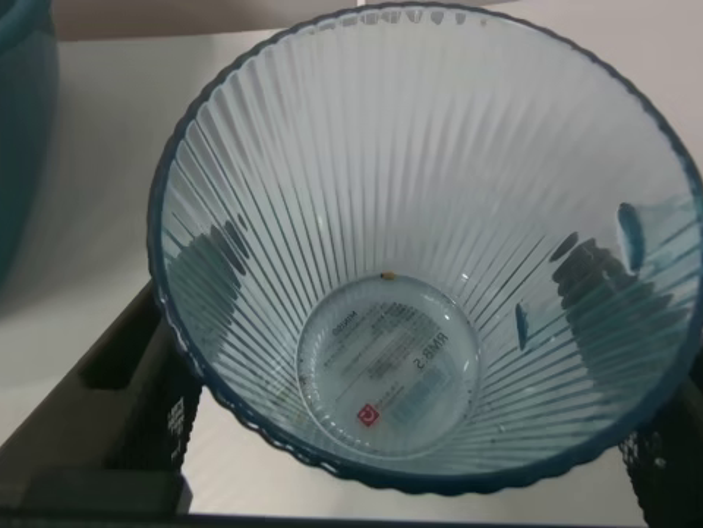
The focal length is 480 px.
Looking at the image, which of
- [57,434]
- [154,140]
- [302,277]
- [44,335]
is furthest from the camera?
[154,140]

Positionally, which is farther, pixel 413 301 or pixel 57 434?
pixel 413 301

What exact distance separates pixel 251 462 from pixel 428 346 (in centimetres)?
7.0

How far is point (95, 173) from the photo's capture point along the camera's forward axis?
0.208 metres

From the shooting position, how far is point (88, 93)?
229mm

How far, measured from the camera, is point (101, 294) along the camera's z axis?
184 millimetres

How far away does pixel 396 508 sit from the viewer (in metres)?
0.151

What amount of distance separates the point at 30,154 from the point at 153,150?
0.052 m

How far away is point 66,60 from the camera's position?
0.780ft

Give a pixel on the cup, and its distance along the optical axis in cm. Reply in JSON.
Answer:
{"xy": [425, 251], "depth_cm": 15.5}

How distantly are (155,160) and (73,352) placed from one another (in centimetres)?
8.8

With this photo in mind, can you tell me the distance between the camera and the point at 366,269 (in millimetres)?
161

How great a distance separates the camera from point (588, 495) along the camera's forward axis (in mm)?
153

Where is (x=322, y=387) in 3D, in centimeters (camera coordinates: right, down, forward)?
(-0.9, 4.0, 15.3)

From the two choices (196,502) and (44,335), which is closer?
(196,502)

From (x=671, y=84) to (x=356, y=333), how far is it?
20.4 cm

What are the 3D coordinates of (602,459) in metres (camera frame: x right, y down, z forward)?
(0.085, 0.066, 0.157)

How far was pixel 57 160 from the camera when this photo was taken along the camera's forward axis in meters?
0.211
